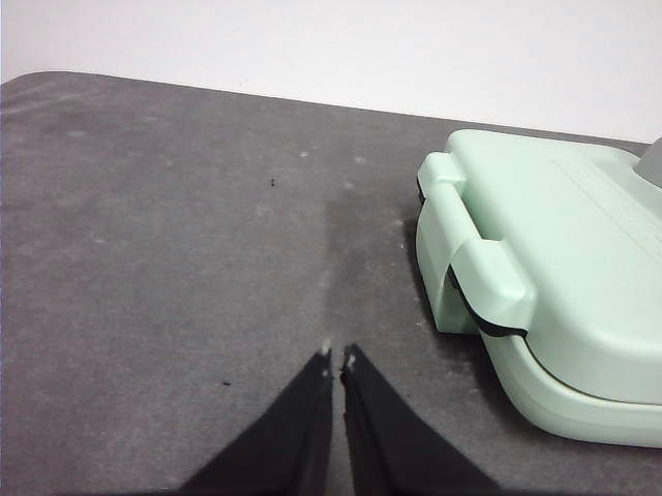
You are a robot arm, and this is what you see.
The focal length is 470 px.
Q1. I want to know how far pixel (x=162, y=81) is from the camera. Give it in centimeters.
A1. About 66.6 cm from the camera.

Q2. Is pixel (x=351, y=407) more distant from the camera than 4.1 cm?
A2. Yes.

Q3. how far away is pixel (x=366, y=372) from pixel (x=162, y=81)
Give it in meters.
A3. Just about 0.672 m.

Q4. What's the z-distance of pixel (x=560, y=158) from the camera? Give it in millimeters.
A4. Depth: 359 mm.

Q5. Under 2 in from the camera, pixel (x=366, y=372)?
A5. No.

